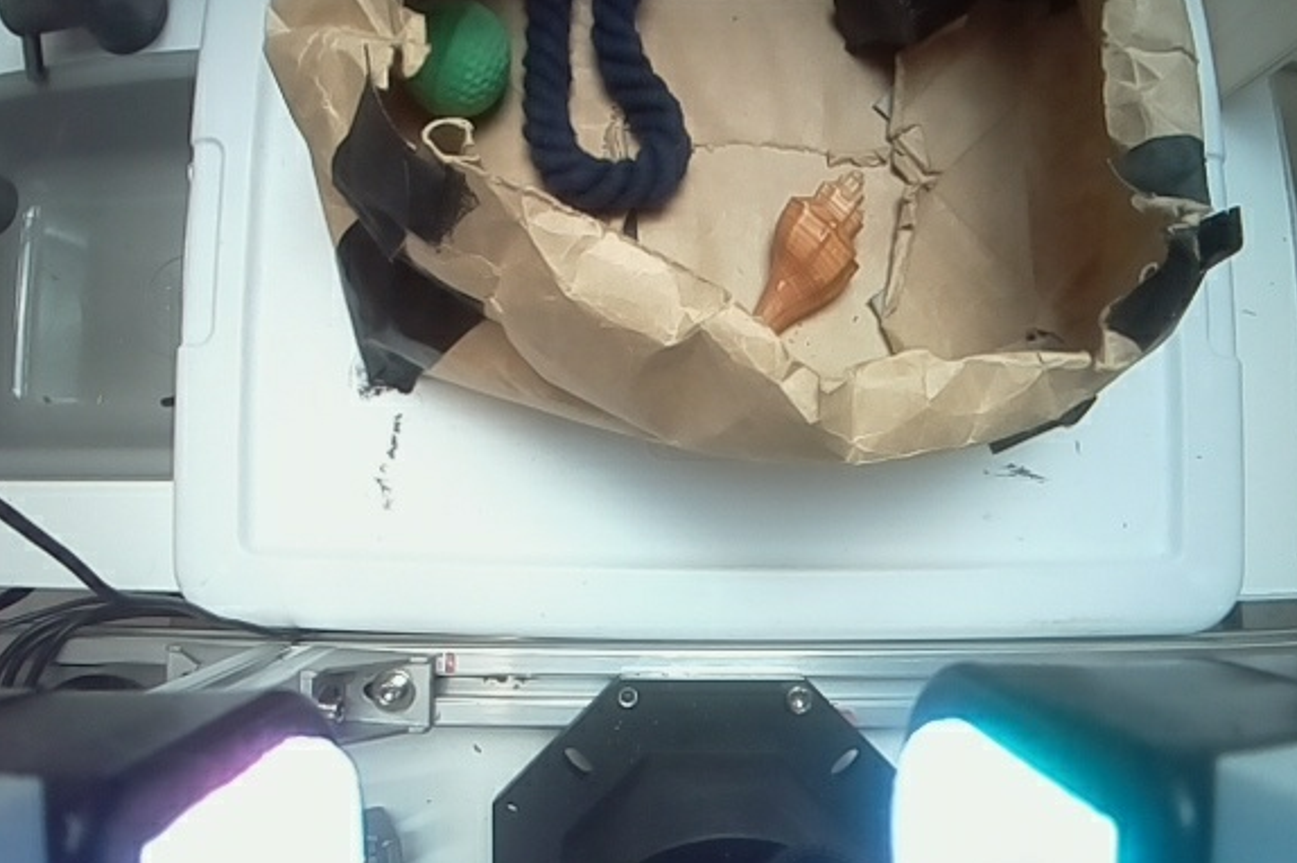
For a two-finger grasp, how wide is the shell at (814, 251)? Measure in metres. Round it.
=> Approximately 0.03 m
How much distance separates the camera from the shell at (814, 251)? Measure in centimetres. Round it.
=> Approximately 26 cm
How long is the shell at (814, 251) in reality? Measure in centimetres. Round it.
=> Approximately 5 cm
